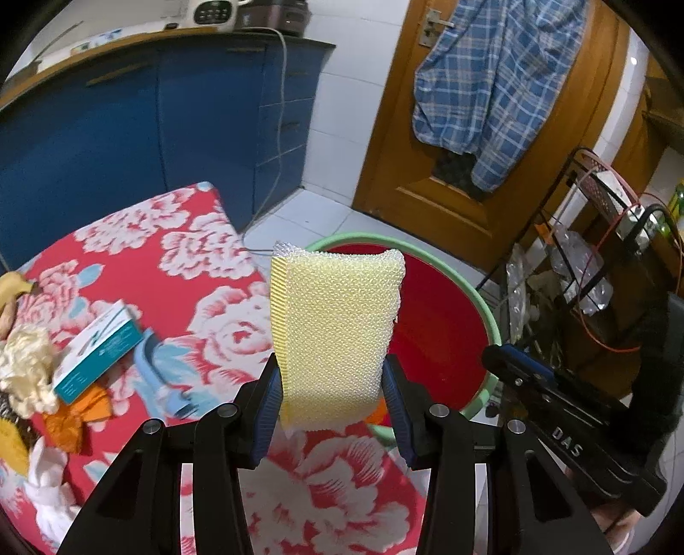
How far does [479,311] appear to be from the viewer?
0.931 ft

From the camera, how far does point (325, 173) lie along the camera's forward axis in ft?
3.986

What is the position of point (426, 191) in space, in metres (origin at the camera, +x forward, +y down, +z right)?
(1.046, -0.438, 0.392)

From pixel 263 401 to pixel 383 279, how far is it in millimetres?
64

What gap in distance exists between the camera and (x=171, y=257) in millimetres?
225

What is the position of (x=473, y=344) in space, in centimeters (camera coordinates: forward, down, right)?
(28.7, 6.5, 16.8)

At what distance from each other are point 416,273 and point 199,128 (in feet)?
2.156

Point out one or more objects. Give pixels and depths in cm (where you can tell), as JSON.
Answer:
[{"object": "yellow sponge", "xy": [336, 333], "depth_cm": 10.3}, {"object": "orange wrapper", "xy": [77, 416]}, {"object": "red floral cloth", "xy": [205, 265], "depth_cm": 22.8}]

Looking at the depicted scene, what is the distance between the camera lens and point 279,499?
125 mm

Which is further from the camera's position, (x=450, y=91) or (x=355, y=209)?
(x=355, y=209)

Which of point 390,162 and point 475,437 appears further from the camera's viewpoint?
point 390,162

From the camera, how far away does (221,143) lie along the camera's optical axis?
64.5cm

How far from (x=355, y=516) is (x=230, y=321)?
0.564 feet

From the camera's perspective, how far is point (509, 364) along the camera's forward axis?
14.1 centimetres

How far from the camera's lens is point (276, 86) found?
2.254 feet

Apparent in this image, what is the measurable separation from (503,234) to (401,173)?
53.1 cm

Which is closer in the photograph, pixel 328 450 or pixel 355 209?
pixel 328 450

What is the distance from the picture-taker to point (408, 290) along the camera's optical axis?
14.44 inches
